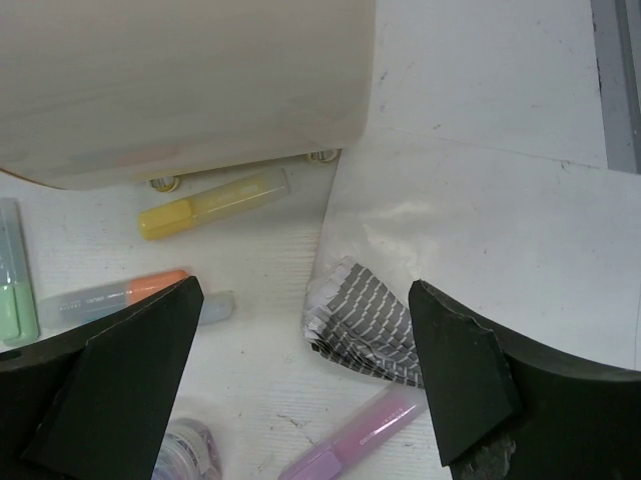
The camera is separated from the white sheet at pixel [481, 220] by 28.5 centimeters.
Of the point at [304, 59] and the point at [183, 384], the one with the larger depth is the point at [183, 384].
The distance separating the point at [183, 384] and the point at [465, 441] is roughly 24.1 centimeters.
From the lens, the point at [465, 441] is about 9.6 centimeters away.
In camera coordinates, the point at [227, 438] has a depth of 27.8 centimeters.
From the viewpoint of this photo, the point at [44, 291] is 30.9 centimeters away.
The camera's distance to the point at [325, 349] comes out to 26.1 centimeters.
